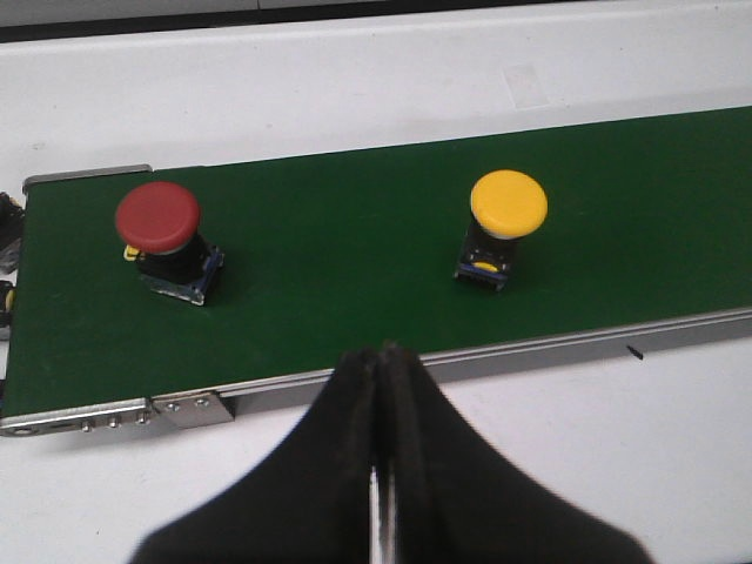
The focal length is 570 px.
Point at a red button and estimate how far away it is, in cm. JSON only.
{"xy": [158, 216], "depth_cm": 26.6}
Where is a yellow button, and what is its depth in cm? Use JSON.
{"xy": [508, 200], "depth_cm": 28.0}
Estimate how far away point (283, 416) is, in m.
0.37
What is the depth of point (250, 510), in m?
0.06
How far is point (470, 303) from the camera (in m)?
0.34
